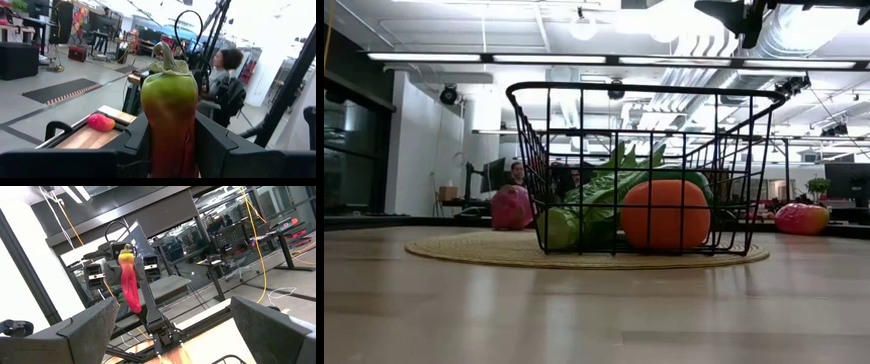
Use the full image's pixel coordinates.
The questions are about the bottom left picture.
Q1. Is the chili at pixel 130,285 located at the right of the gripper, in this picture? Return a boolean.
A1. false

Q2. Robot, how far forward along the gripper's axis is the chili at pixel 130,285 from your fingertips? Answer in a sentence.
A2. That'd be 20.4 centimeters.

